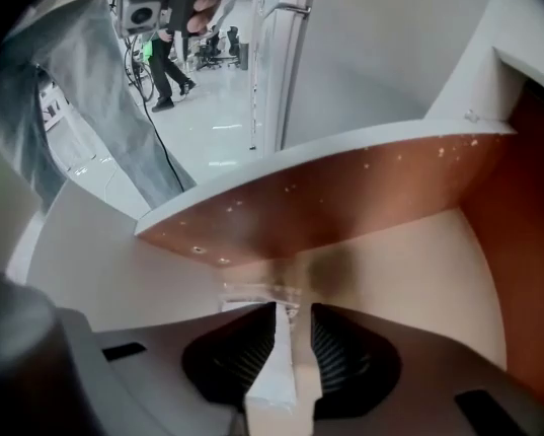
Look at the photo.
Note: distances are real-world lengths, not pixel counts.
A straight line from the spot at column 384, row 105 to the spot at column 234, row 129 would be 68 centimeters long.
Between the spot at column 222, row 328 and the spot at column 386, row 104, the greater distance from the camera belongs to the spot at column 386, row 104.
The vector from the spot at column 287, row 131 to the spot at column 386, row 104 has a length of 29 centimeters.
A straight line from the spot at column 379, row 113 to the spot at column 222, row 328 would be 53 centimeters long.
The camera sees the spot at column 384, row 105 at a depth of 30 centimeters.
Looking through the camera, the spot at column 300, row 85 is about 28 centimeters away.
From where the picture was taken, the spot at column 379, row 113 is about 31 centimeters away.
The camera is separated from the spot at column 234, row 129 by 74 centimeters.
